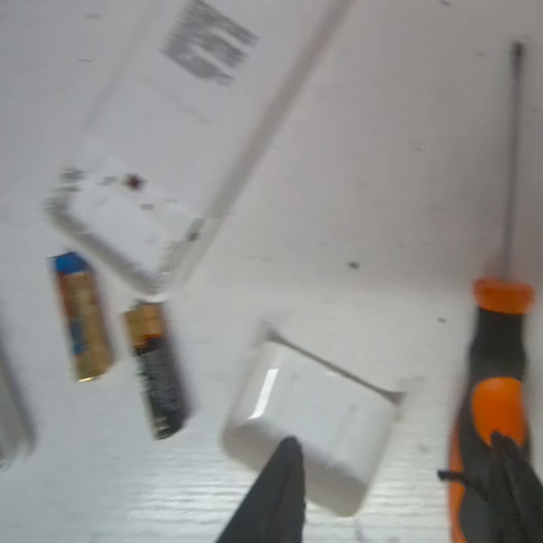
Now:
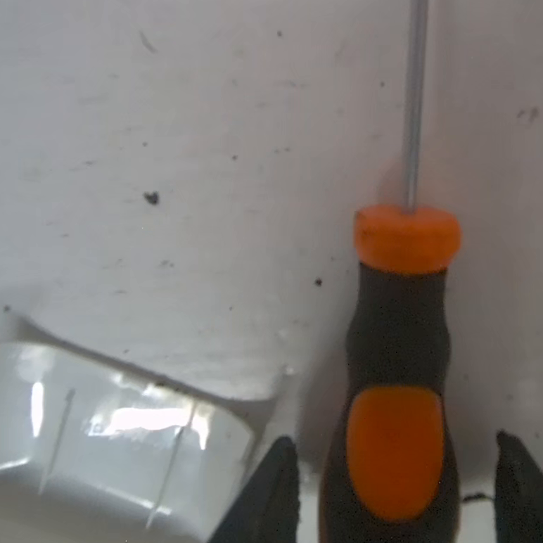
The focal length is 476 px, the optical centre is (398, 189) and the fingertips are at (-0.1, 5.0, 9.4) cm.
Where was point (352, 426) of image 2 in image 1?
[474, 400]
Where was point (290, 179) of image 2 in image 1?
[431, 259]
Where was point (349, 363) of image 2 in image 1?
[469, 363]
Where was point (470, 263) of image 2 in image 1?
[536, 315]
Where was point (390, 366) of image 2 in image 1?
[495, 366]
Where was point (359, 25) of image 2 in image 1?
[471, 179]
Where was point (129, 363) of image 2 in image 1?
[328, 362]
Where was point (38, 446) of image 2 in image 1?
[269, 407]
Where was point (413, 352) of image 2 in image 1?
[509, 358]
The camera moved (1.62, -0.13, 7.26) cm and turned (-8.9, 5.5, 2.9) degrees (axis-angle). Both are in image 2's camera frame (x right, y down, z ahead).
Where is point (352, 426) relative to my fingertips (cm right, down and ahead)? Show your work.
In image 1: (474, 400)
Lens distortion: small
Without the rotation = (474, 400) rotated by (8.9, -5.5, -2.9) degrees = (433, 312)
Shift in y = 312 - 426 = -114 px
Pixels from centre = 312 - 189 = 123 px
Depth = (focal length * move down - pixels from centre * move ahead) / shift = (476 * (-0.13) - 123 * 7.26) / (-114) = (-61.88 - 892.98) / (-114) = -954.86 / (-114) = 8.4 cm
Right of the camera ~ -0.8 cm
Down from the camera ~ 3.9 cm
From the fingertips = (right, down, depth) - fingertips = (-0.8, 3.9, 8.4) - (-0.1, 5.0, 9.4) = (-0.7, -1.1, -1.0) cm
Is that point where the fingertips would close? maybe
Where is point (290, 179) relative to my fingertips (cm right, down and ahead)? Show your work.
In image 1: (431, 259)
Lens distortion: small
Without the rotation = (431, 259) rotated by (8.9, -5.5, -2.9) degrees = (387, 184)
Shift in x = 387 - 290 = 97 px
Pixels from centre = 387 - 398 = -11 px
Depth = (focal length * move right - pixels from centre * move ahead) / shift = (476 * 1.62 - (-11) * 7.26) / 97 = (771.12 - (-79.86)) / 97 = 850.98 / 97 = 8.8 cm
Right of the camera = (x - centre x) * depth / focal length = (290 - 398) * 8.8 / 476 = -2.0 cm
Down from the camera = (y - centre y) * depth / focal length = (179 - 189) * 8.8 / 476 = -0.2 cm
From the fingertips = (right, down, depth) - fingertips = (-2.0, -0.2, 8.8) - (-0.1, 5.0, 9.4) = (-1.9, -5.2, -0.6) cm
Is that point where the fingertips would close? no
